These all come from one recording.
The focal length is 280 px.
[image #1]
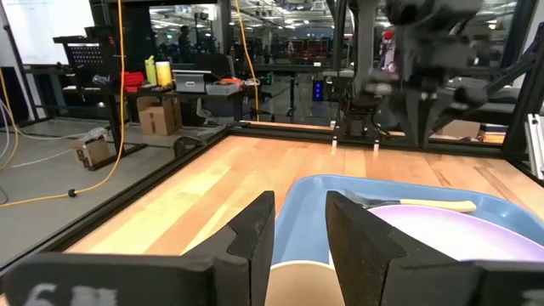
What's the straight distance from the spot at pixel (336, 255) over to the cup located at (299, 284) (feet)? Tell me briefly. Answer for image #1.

About 0.4 ft.

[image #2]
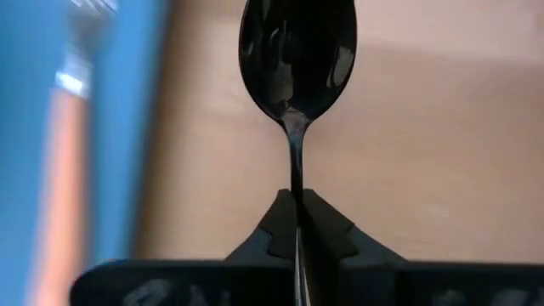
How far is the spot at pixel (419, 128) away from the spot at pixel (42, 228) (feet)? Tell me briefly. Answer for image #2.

0.7 ft

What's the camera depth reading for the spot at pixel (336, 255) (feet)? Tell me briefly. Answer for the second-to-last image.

Looks like 0.3 ft.

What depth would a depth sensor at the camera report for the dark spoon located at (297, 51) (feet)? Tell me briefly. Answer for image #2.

About 0.3 ft.

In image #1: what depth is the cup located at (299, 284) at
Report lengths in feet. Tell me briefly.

0.6 ft or so.

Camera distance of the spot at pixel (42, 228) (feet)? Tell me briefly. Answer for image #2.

Depth: 0.5 ft.

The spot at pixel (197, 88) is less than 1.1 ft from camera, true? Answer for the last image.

Yep

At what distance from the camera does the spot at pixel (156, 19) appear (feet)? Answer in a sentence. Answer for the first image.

It's roughly 12.2 ft from the lens.

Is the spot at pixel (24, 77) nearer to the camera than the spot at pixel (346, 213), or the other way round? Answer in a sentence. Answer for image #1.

That would be the spot at pixel (346, 213).

